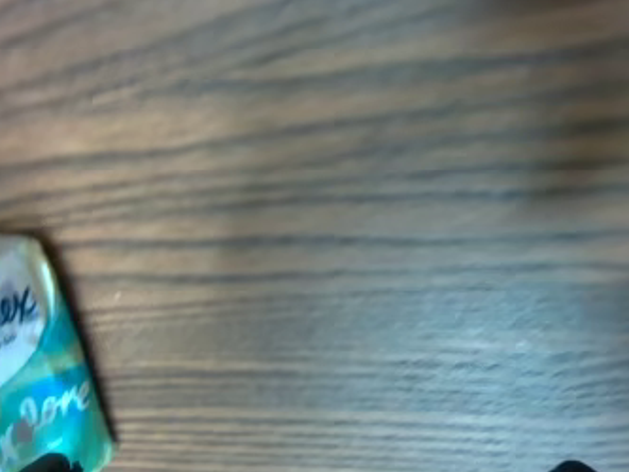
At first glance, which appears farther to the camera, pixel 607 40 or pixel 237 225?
pixel 237 225

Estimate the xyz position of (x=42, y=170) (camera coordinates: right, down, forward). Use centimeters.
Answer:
(-6.4, -1.5, 14.5)

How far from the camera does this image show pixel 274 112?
125 millimetres

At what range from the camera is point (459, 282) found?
0.132 meters

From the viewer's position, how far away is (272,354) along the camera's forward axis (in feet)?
0.503

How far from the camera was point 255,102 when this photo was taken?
0.125 metres

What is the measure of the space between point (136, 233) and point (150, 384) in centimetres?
4.7

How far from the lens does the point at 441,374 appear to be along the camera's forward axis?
5.66 inches

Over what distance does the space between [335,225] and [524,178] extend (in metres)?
0.040

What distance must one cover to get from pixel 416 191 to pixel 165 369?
0.281 ft

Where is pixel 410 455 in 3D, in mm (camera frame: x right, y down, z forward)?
(25, 58, 158)

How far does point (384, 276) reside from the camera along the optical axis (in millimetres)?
136

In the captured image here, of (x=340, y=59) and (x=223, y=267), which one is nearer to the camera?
(x=340, y=59)

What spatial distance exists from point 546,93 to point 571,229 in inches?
1.09

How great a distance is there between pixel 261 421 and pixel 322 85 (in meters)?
0.093

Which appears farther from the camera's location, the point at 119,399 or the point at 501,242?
the point at 119,399

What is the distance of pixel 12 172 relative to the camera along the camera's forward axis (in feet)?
0.485

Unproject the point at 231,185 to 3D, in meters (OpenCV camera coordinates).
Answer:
(-0.018, -0.011, 0.135)

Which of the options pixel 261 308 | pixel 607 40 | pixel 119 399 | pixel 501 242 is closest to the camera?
pixel 607 40

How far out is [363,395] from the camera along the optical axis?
0.152 meters

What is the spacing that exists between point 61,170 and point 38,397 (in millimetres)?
56

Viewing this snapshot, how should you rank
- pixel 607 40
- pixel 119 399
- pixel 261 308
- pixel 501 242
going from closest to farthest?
pixel 607 40 → pixel 501 242 → pixel 261 308 → pixel 119 399

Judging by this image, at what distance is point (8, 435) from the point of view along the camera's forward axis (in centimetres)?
14.2
